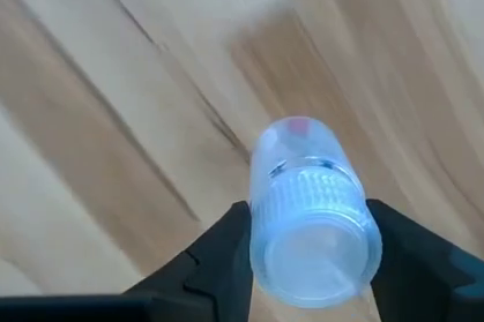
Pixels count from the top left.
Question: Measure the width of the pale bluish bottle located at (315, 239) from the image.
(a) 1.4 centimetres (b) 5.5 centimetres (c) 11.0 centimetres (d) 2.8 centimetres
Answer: (d)

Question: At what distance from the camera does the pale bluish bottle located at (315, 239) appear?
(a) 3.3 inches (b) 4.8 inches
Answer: (a)

